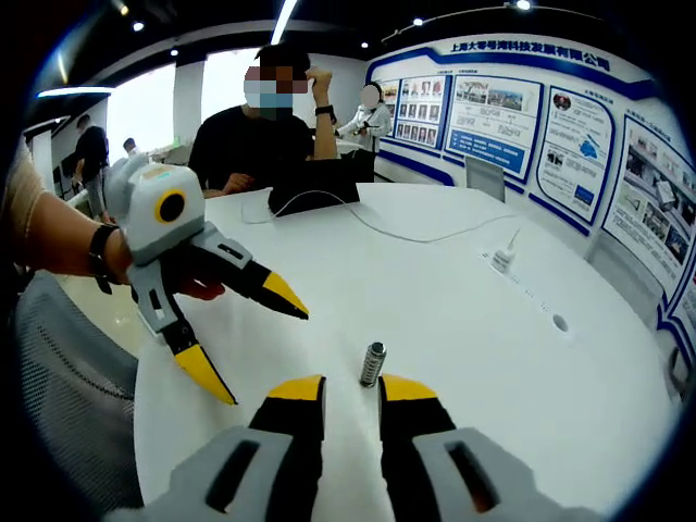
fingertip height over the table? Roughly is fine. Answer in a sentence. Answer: The fingertips are 8 centimetres off the table.
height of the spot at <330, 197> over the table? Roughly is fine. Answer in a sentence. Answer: The spot at <330, 197> is 2 centimetres above the table.
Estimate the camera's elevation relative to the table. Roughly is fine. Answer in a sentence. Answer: The lens's height over the table is 20 centimetres.
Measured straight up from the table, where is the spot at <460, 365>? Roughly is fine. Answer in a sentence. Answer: Measured up from the table, the spot at <460, 365> is at 0 centimetres.
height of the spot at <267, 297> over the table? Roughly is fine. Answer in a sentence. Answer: The spot at <267, 297> is 7 centimetres above the table.
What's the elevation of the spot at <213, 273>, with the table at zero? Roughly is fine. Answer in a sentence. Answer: The spot at <213, 273> is 8 centimetres above the table.
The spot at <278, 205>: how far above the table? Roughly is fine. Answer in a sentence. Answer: Relative to the table, the height of the spot at <278, 205> is 2 centimetres.
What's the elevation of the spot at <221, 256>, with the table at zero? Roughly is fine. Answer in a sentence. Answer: Relative to the table, the height of the spot at <221, 256> is 10 centimetres.
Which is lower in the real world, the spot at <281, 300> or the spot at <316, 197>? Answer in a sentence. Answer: The one that's lower is the spot at <316, 197>.
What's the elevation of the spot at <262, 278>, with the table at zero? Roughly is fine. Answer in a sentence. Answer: Relative to the table, the height of the spot at <262, 278> is 8 centimetres.
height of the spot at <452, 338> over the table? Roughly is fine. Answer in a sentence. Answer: Relative to the table, the height of the spot at <452, 338> is 0 centimetres.
